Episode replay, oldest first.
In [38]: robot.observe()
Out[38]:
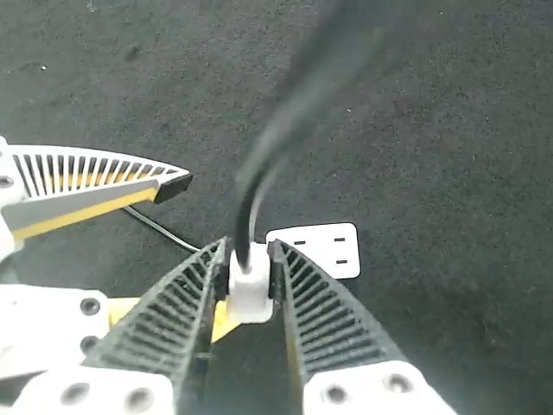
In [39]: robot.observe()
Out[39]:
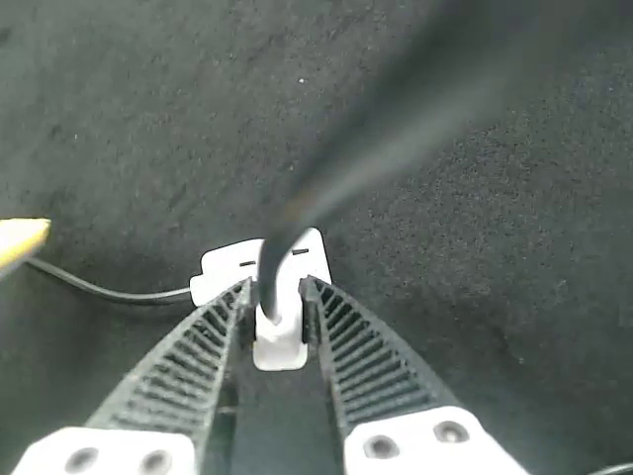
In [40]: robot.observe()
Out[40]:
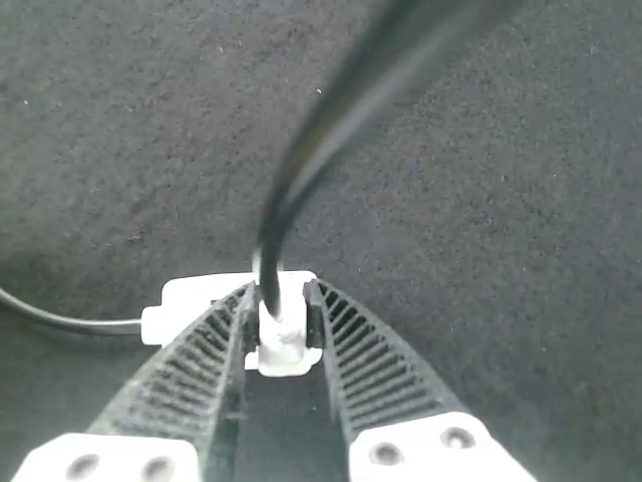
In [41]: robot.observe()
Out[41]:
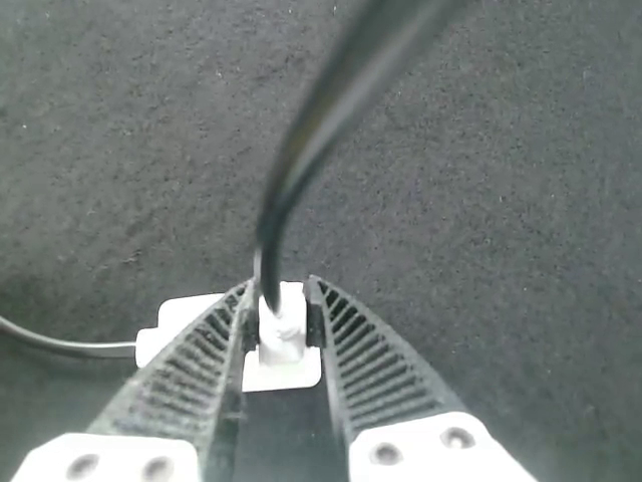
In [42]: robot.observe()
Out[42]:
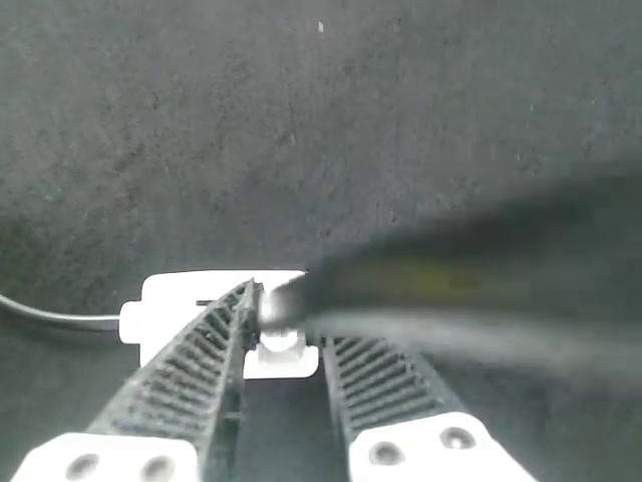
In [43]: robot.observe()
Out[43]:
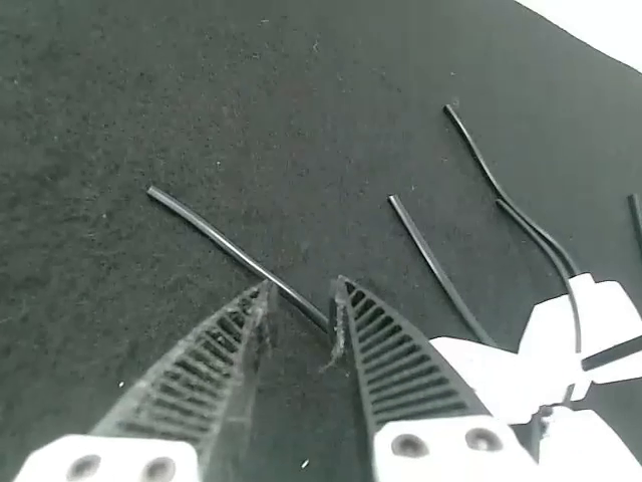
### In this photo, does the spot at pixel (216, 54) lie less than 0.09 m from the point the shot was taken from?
No

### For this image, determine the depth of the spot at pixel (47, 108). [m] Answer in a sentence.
The depth of the spot at pixel (47, 108) is 0.183 m.

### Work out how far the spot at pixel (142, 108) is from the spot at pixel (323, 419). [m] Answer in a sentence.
Measured point to point, the spot at pixel (142, 108) and the spot at pixel (323, 419) are 0.151 m apart.

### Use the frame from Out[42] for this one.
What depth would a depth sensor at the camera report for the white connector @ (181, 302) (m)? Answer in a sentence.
Looking through the camera, the white connector @ (181, 302) is about 0.133 m away.

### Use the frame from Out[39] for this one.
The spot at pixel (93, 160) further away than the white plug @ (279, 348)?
Yes

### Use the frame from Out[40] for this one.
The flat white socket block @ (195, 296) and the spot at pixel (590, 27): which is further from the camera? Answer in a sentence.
Of the flat white socket block @ (195, 296) and the spot at pixel (590, 27), the more distant from the viewpoint is the spot at pixel (590, 27).

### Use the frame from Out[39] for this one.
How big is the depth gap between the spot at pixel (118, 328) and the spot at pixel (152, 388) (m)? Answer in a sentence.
The spot at pixel (118, 328) sits deeper in the scene than the spot at pixel (152, 388), by 0.107 m.

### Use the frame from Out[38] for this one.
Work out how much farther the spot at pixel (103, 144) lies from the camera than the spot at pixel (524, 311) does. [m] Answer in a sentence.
Subtracting the depth of the spot at pixel (524, 311) from that of the spot at pixel (103, 144) gives 0.044 m.

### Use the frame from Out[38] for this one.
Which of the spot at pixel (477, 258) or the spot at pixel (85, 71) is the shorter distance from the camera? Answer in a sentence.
The spot at pixel (477, 258) and the spot at pixel (85, 71) differ in depth, and the closer of them is the spot at pixel (477, 258).

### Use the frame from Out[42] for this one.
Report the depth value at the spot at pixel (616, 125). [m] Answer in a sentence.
The distance between the lens and the spot at pixel (616, 125) is 0.153 m.

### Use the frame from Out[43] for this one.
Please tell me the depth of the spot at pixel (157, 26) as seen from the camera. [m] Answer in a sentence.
Along the camera's viewing axis, the spot at pixel (157, 26) is 0.221 m out.

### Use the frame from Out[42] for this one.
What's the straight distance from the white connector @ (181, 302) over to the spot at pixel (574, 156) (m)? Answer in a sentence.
A string stretched from the white connector @ (181, 302) to the spot at pixel (574, 156) would measure 0.134 m.

